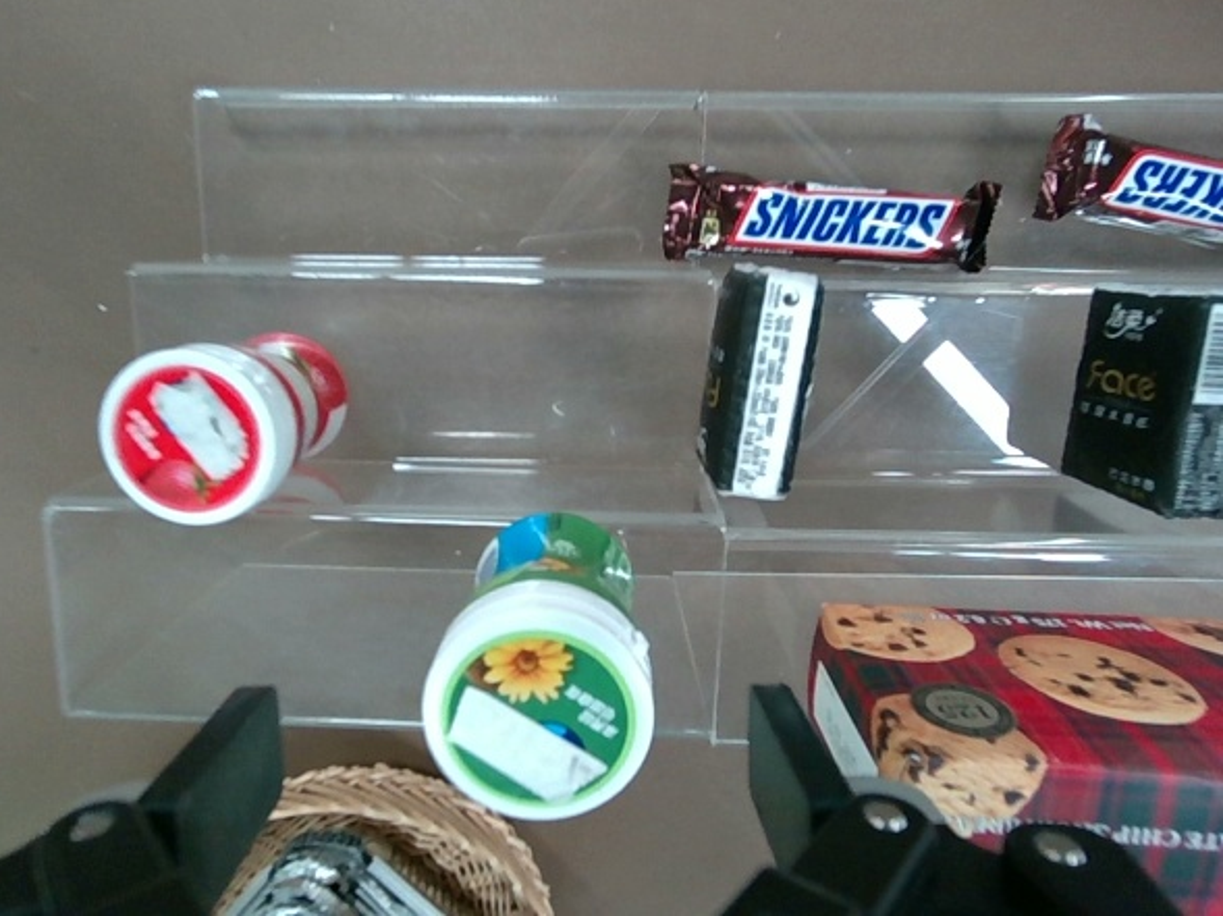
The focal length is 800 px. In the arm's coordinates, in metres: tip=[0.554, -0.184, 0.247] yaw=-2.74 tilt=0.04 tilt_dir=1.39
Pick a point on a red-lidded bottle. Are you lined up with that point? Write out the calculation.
Red-lidded bottle: pixel (214, 428)
Going straight down, the gripper lands at: (528, 632)
Gap right in the picture: about -0.098 m
Gap up in the picture: about 0.038 m
Picture right, in the arm's axes = (cos(yaw), sin(yaw)) = (cos(-2.74), sin(-2.74)) = (-0.920, -0.391)
Picture up, in the arm's axes = (-sin(yaw), cos(yaw)) = (0.391, -0.920)
Move = gap right * picture right + gap up * picture up = -0.098 * (-0.920, -0.391) + 0.038 * (0.391, -0.920) = (0.105, 0.003) m
Target = tip + move = (0.554, -0.184) + (0.105, 0.003) = (0.659, -0.181) m
Distance to move = sqrt(0.105^2 + 0.003^2) = 0.105 m
Lined up (within 0.02 m)? 0.105 >= 0.02, so no
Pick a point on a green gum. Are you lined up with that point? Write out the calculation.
Green gum: pixel (538, 694)
Going straight down, the gripper lands at: (528, 632)
Gap right in the picture: about 0.001 m
Gap up in the picture: about -0.015 m
Picture right, in the arm's axes = (cos(yaw), sin(yaw)) = (cos(-2.74), sin(-2.74)) = (-0.920, -0.391)
Picture up, in the arm's axes = (-sin(yaw), cos(yaw)) = (0.391, -0.920)
Move = gap right * picture right + gap up * picture up = 0.001 * (-0.920, -0.391) + (-0.015) * (0.391, -0.920) = (-0.007, 0.013) m
Target = tip + move = (0.554, -0.184) + (-0.007, 0.013) = (0.547, -0.171) m
Distance to move = sqrt((-0.007)^2 + 0.013^2) = 0.015 m
Lined up (within 0.02 m)? 0.015 < 0.02, so yes
